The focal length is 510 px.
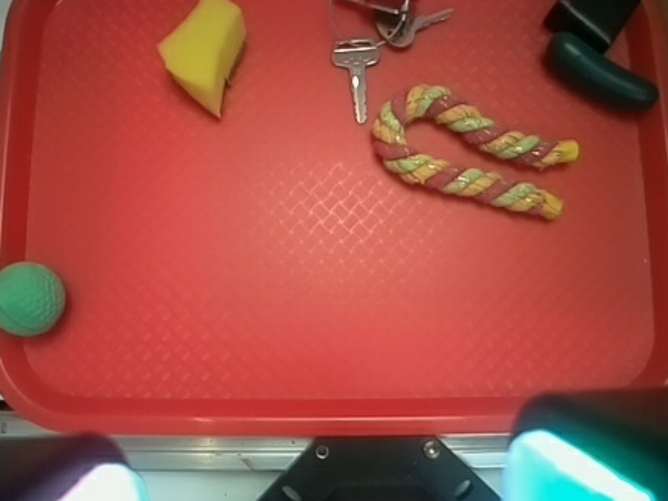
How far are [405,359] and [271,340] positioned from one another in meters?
0.079

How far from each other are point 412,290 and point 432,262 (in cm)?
2.1

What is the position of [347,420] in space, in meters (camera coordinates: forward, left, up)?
(0.272, -0.007, -0.093)

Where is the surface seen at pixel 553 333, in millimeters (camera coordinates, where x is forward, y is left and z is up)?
(298, -132, -49)

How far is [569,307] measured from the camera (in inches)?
11.84

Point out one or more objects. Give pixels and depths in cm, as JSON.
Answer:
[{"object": "keys", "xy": [382, 23], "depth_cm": 32.4}]

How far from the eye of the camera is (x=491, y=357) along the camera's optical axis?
0.965ft

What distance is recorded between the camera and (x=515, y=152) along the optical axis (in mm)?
306

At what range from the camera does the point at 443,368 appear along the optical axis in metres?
0.293

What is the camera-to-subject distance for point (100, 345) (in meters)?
0.291

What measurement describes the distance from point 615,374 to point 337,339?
0.551 feet

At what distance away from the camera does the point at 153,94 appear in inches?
12.52

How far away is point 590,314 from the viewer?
0.300m

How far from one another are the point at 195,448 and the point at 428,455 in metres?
0.137

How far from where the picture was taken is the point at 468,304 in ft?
0.983
